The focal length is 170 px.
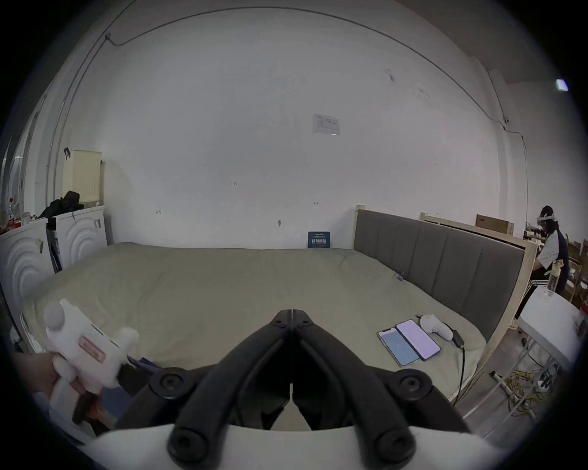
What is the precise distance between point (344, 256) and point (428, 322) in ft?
2.239

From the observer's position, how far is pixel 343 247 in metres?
1.388

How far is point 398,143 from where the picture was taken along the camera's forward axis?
1.269 m

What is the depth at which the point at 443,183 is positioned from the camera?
1437mm

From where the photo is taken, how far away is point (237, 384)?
0.141 feet

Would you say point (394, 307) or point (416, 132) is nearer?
point (394, 307)

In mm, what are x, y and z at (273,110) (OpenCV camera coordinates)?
(-149, -930, 1072)

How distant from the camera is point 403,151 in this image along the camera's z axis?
4.236 ft

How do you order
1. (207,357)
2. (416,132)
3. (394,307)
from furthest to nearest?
(416,132) → (394,307) → (207,357)

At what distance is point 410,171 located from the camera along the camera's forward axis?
53.06 inches

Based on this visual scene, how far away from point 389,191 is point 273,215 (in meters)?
1.023

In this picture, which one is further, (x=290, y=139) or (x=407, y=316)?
(x=290, y=139)

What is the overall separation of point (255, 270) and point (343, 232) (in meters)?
0.808

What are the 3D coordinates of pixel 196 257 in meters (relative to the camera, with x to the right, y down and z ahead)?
(-0.592, 0.132, 0.945)

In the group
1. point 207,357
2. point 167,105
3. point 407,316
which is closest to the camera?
point 207,357

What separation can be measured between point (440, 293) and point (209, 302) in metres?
0.856

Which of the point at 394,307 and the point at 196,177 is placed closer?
the point at 394,307

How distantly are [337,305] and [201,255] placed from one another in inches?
32.96

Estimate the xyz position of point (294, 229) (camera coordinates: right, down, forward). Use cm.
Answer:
(0.1, -4.5, 129.2)

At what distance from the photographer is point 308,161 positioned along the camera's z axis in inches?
47.41

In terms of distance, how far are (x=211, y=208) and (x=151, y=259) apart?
1.812 ft

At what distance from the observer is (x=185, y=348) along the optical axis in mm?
322

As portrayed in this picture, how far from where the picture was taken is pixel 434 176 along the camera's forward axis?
1401 millimetres
